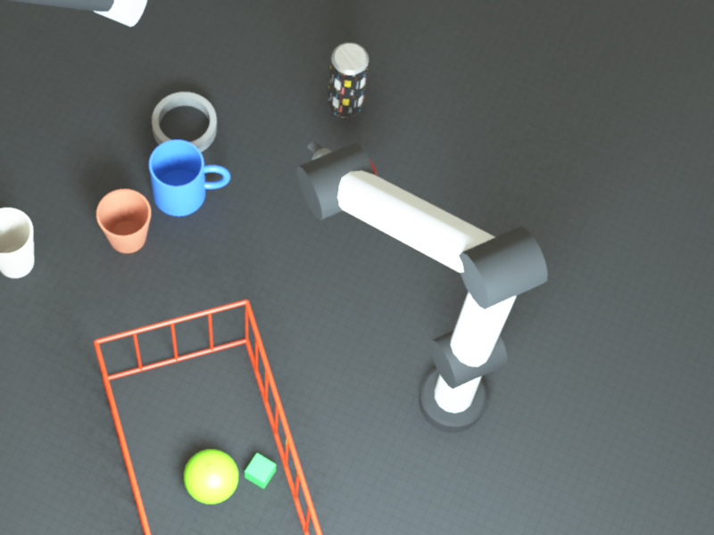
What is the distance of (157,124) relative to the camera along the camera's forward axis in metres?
2.369

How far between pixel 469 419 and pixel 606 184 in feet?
1.455

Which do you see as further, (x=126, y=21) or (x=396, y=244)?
(x=396, y=244)

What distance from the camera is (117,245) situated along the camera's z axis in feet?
7.476

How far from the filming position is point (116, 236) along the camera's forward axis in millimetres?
2234

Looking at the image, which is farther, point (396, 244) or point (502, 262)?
point (396, 244)

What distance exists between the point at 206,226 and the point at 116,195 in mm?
143

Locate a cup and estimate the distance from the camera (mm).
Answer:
[124, 219], 2322 mm

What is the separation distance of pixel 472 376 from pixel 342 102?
0.531 metres

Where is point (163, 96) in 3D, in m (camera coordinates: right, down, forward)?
(-0.289, -0.256, 2.415)

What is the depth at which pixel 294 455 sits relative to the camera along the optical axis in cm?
204.8

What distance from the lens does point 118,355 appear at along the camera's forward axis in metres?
2.246

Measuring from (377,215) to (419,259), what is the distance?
465 millimetres

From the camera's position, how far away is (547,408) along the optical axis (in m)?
2.252

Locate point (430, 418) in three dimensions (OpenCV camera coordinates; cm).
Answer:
(10.1, 20.7, 220.9)

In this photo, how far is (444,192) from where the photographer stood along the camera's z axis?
7.806 ft

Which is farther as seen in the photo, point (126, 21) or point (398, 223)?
point (126, 21)

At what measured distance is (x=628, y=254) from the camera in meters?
2.356
